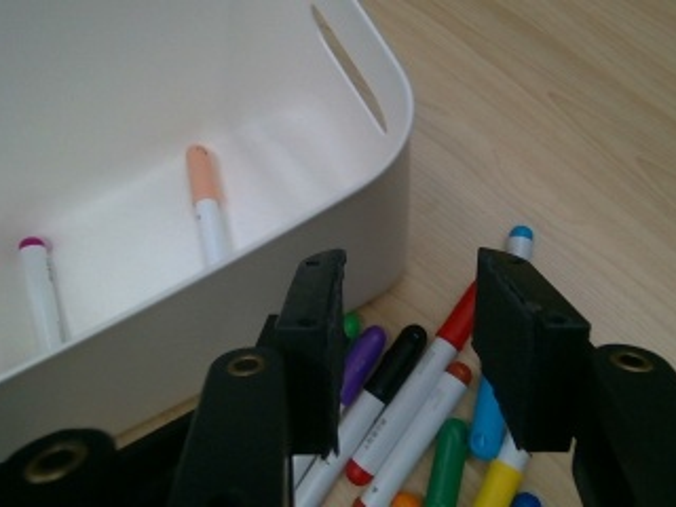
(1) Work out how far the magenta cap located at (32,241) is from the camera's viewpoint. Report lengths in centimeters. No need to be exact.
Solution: about 32 centimeters
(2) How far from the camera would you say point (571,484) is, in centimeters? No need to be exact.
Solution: about 23 centimeters
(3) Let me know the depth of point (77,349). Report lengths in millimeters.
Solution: about 146 millimeters
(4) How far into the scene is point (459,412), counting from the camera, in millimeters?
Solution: about 251 millimeters
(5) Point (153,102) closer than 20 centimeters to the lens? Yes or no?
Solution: no
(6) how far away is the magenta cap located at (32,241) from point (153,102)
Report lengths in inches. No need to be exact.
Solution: about 5 inches
